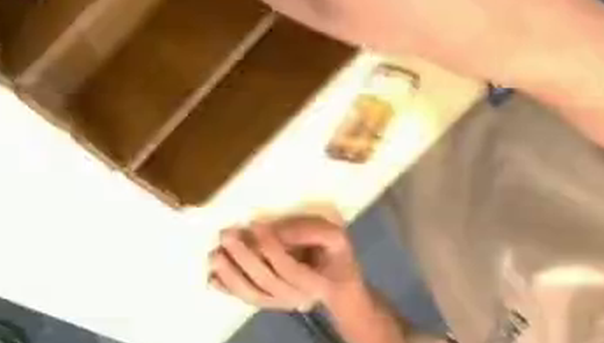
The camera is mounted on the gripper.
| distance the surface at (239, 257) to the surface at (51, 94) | 12 inches |
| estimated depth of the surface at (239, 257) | 24 inches |
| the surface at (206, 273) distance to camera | 25 inches |
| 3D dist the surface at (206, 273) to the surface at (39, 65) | 14 inches |
